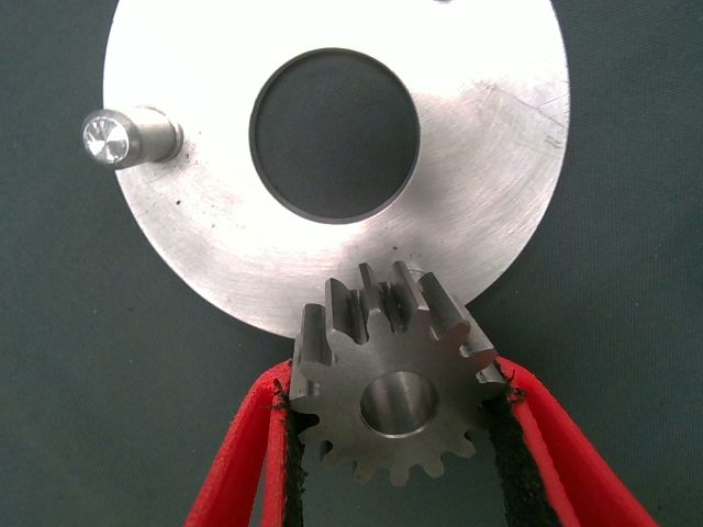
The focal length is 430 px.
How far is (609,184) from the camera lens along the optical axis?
13.5 cm

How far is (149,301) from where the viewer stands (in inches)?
5.99

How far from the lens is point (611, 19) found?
11.9cm

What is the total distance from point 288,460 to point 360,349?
0.87 inches

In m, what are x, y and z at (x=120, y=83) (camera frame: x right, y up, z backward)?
(-0.067, 0.054, -0.120)

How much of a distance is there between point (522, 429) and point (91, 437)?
0.586 ft

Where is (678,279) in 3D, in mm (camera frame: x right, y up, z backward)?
(113, -3, -146)

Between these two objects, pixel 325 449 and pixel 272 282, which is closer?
pixel 325 449

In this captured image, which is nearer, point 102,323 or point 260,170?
point 260,170

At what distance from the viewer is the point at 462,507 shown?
0.603 feet

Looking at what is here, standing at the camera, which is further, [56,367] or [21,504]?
[21,504]

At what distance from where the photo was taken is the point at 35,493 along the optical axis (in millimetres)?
187

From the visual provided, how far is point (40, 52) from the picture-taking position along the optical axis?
125 millimetres

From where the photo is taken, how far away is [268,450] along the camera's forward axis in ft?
0.234

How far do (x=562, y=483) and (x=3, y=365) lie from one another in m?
0.197

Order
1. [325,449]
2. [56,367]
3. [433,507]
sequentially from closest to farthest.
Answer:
[325,449], [56,367], [433,507]

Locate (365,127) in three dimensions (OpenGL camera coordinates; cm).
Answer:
(0.3, 4.4, -13.0)

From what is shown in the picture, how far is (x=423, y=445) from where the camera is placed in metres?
0.085

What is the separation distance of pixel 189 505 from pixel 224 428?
4.9cm

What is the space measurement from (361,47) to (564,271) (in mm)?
98

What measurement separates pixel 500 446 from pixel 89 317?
0.484 ft

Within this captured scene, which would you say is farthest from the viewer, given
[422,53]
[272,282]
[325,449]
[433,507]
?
[433,507]

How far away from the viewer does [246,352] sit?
0.520ft
